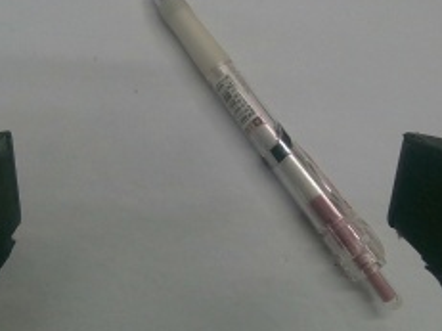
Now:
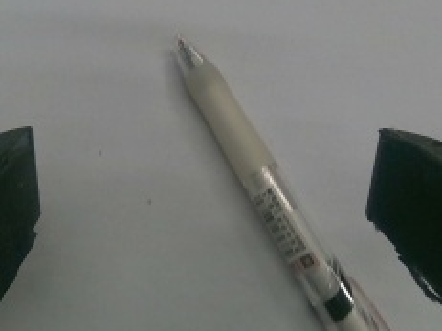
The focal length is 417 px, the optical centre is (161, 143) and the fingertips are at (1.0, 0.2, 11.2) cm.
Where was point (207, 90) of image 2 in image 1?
[176, 13]
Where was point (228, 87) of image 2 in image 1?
[193, 12]
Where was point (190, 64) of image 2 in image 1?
out of view
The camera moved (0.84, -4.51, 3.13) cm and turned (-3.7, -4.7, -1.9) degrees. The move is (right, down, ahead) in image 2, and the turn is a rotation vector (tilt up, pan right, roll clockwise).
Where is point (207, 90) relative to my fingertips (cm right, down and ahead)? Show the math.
In image 1: (176, 13)
Lens distortion: small
With the camera's turn undone = (176, 13) rotated by (3.7, 4.7, 1.9) degrees = (216, -17)
Parallax in y = -17 − 90 = -107 px
Pixels from centre = -17 − 143 = -160 px
Depth = (focal length × move down − pixels from centre × move ahead) / parallax = (417 × (-4.51) − (-160) × 3.13) / (-107) = (-1880.67 − (-500.8)) / (-107) = -1379.87 / (-107) = 12.9 cm
Right of the camera = (x − centre x) × depth / focal length = (207 − 161) × 12.9 / 417 = 1.4 cm
Down from the camera = (y − centre y) × depth / focal length = (90 − 143) × 12.9 / 417 = -1.6 cm
Offset = (right, down, depth) − fingertips = (1.4, -1.6, 12.9) − (1.0, 0.2, 11.2) = (0.4, -1.8, 1.7) cm
Is that point where the fingertips would close? no
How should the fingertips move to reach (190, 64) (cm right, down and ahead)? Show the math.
In image 1: out of view, so can't triangulate
Depth by eye ≈ 13.9 cm
Right of the camera = (x − centre x) × depth / focal length = (190 − 161) × 13.9 / 417 = 1.0 cm
Down from the camera = (y − centre y) × depth / focal length = (64 − 143) × 13.9 / 417 = -2.6 cm
Offset = (right, down, depth) − fingertips = (1.0, -2.6, 13.9) − (1.0, 0.2, 11.2) = (0.0, -2.8, 2.7) cm
Is that point where the fingertips would close? no
